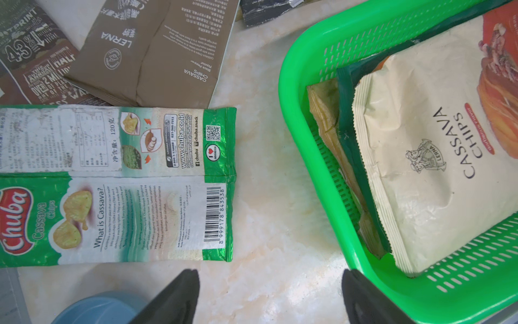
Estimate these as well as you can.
If someone looks at a mirrored copy of this photo, which side, left or right, should they search for the light green bag near (112,182)?
[A] left
[B] right
Answer: B
After exchanging the two side halves of this picture, would the right half contain the part of the light green bag near (112,182)?
[A] yes
[B] no
Answer: A
